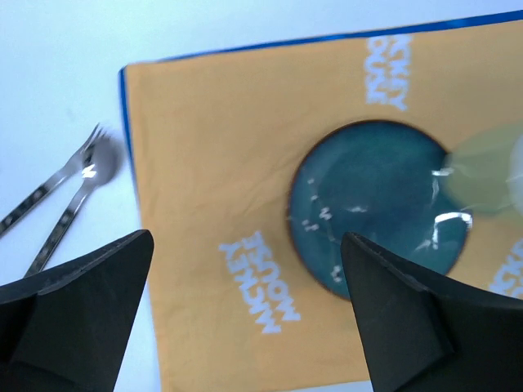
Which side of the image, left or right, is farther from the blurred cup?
left
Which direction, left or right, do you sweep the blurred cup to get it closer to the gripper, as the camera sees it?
left
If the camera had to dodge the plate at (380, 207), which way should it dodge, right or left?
left
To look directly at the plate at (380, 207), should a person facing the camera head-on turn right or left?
left
